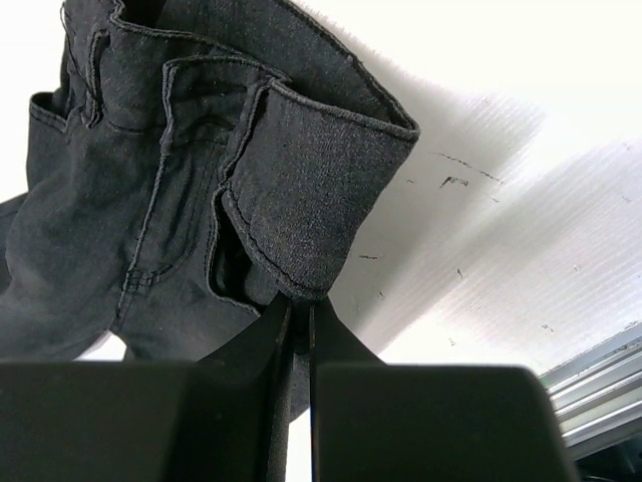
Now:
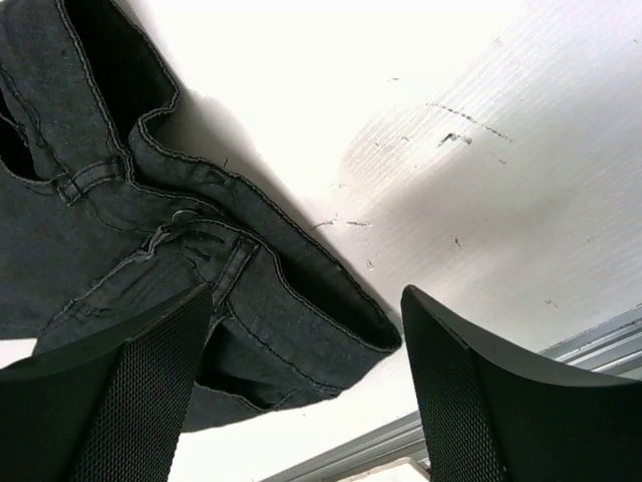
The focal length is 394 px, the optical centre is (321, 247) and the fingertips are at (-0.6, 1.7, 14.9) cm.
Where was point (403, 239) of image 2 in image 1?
[410, 270]
